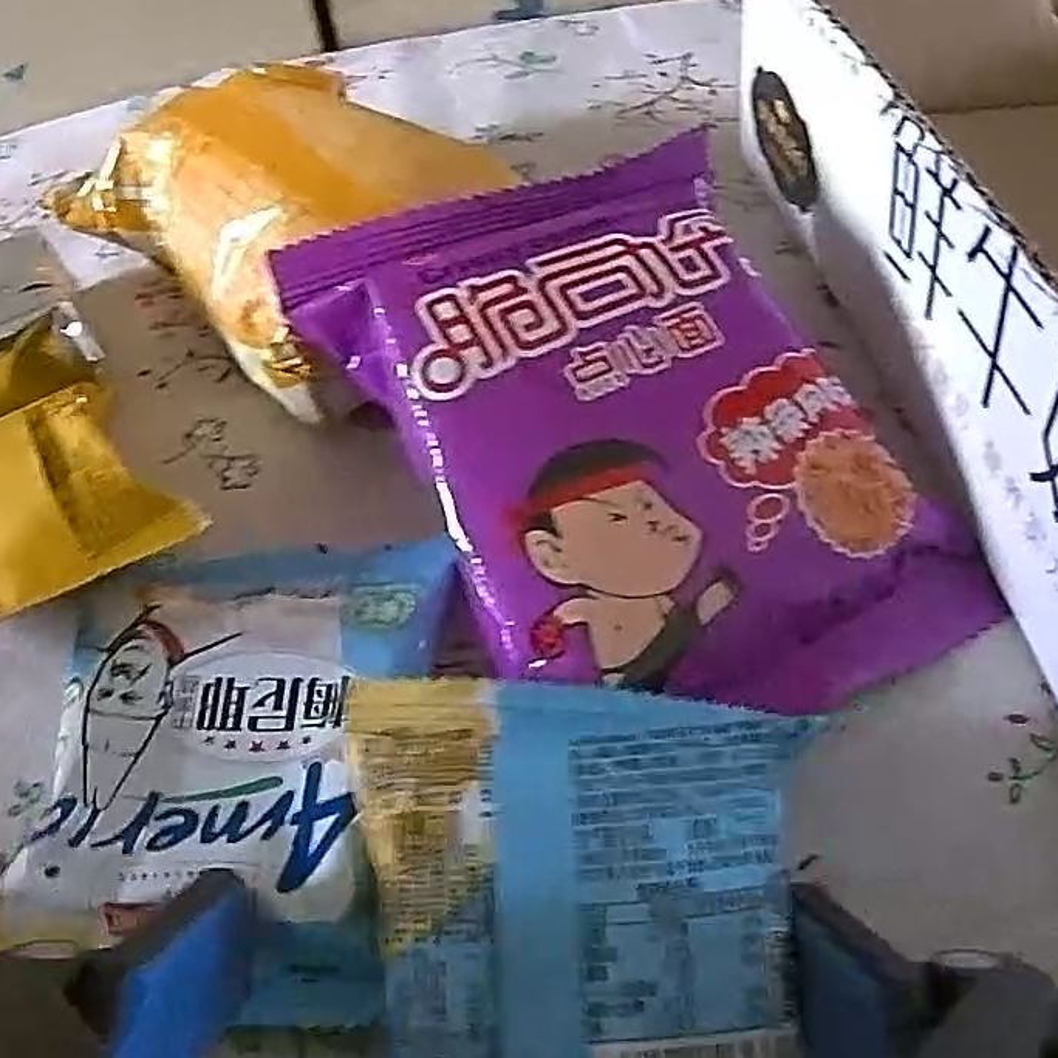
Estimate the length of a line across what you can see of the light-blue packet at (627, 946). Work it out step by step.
True size ≈ 4.8 cm
Opposite edges: (381, 948), (794, 945)
Size in pixels = sqrt((794 - 381)^2 + (948 - 945)^2) = 413 px
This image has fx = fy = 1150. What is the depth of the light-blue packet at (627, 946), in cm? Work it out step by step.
Depth = focal length * true size / size in pixels = 1150 * 4.8 / 413 = 13.4 cm
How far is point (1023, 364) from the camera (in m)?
0.155
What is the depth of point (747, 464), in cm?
18.2
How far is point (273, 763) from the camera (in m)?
0.173
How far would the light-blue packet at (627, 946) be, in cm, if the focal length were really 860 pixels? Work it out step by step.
Depth = focal length * true size / size in pixels = 860 * 4.8 / 413 = 10.0 cm
